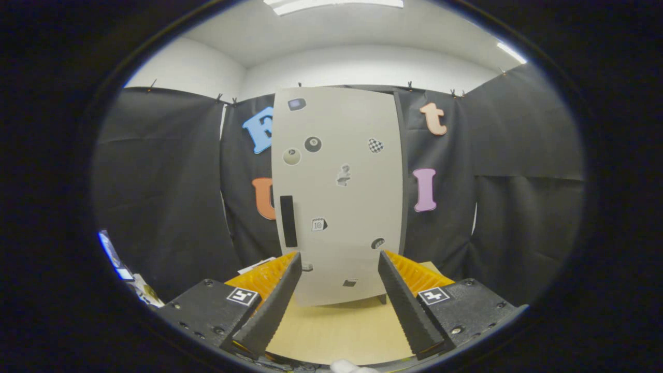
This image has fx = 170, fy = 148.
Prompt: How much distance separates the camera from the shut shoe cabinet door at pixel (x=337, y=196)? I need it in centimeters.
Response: 34.3 cm.

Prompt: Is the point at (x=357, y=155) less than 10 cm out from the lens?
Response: No.

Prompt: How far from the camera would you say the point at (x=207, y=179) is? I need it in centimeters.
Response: 81.2 cm.

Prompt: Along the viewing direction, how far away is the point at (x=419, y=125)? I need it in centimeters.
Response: 82.5 cm.

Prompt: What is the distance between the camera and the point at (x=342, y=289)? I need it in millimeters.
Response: 356 mm.

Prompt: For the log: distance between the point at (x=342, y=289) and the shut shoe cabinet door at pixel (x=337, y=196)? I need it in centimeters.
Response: 28.3 cm.

